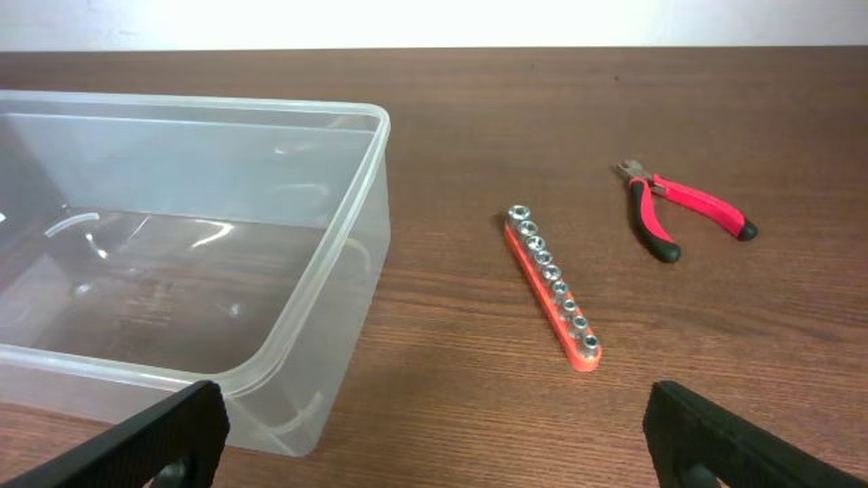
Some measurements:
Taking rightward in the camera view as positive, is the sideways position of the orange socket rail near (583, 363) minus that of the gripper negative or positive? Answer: Positive
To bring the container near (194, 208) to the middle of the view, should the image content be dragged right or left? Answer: Right
